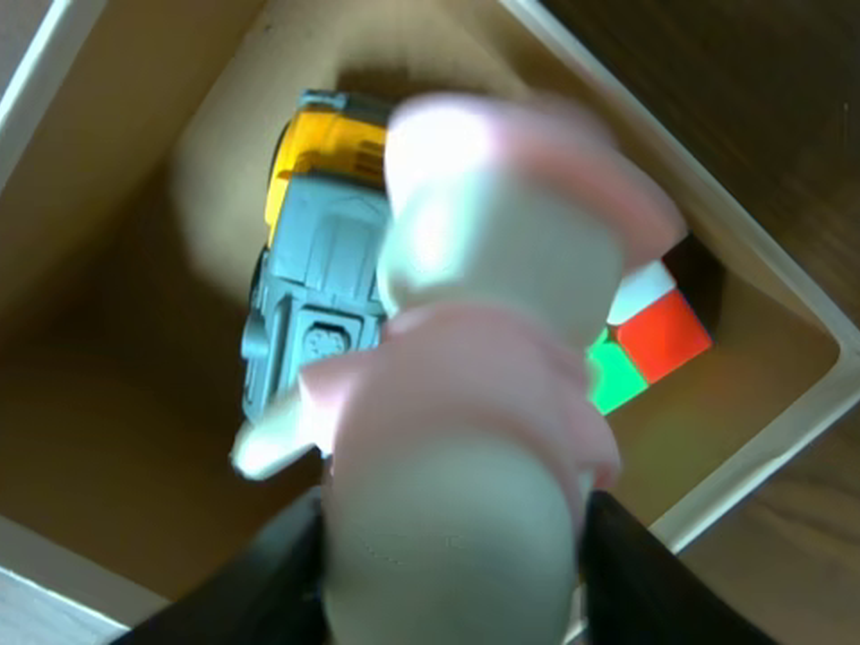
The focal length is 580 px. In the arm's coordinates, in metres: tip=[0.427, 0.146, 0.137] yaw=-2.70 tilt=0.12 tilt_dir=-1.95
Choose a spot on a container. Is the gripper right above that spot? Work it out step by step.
Container: at (67, 316)
Going straight down, the gripper lands at: (457, 533)
Offset right in the image ≈ -0.141 m
Offset up in the image ≈ -0.010 m (as if seen from straight overhead; perspective puts the point's pixel above the landing spot)
Image right, in the arm's axes = (cos(yaw), sin(yaw)) = (cos(-2.70), sin(-2.70)) = (-0.904, -0.427)
Image up, in the arm's axes = (-sin(yaw), cos(yaw)) = (0.427, -0.904)
Move = offset right × image right + offset up × image up = -0.141 × (-0.904, -0.427) + (-0.010) × (0.427, -0.904) = (0.123, 0.069) m
Goal = tip + move = (0.427, 0.146) + (0.123, 0.069) = (0.550, 0.215) m
Distance to move = √(0.123² + 0.069²) = 0.141 m
Lined up (within 0.02 m)? 0.141 ≥ 0.02, so no
